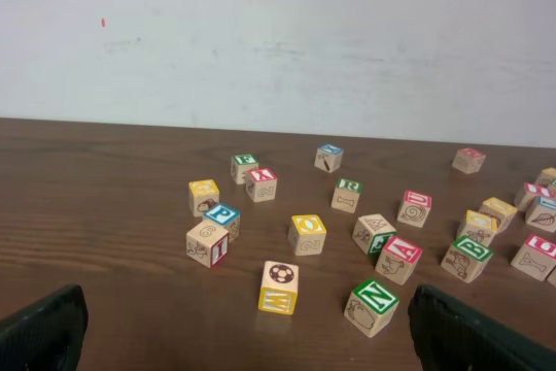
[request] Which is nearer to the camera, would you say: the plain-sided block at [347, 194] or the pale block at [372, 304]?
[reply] The pale block.
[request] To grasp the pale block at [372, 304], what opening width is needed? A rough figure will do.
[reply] Approx. 4 cm.
